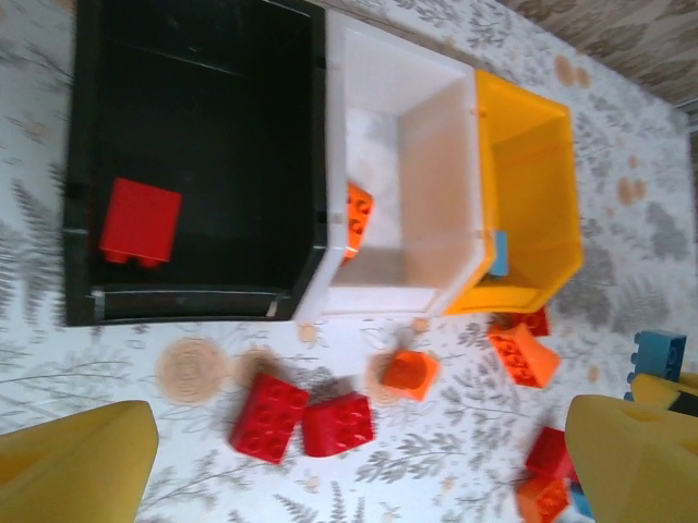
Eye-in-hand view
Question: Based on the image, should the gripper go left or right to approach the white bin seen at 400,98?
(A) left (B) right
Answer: B

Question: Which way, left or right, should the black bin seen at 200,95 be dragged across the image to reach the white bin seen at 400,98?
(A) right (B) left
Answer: A

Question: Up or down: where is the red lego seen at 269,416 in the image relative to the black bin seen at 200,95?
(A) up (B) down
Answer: B

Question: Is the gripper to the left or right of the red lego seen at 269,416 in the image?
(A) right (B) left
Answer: A

